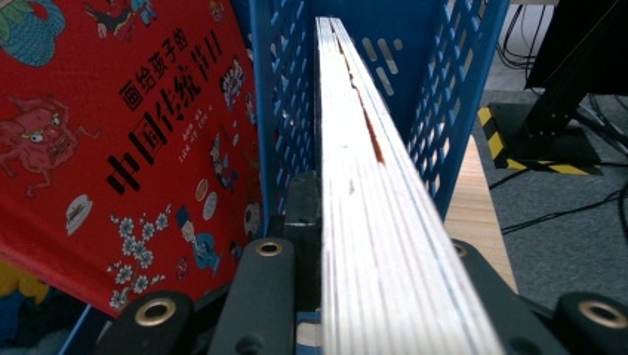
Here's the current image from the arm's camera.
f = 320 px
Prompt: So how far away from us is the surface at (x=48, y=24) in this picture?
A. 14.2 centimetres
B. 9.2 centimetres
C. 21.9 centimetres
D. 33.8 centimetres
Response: B

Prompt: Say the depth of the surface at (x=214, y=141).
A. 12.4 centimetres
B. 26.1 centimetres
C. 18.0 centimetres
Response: C

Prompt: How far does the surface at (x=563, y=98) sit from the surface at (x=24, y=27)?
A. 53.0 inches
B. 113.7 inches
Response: A

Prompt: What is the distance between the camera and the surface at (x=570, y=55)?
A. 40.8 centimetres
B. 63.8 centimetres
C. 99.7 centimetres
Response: C

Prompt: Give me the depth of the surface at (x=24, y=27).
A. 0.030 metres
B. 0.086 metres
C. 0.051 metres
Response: B

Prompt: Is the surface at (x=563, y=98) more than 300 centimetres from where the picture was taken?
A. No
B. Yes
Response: A

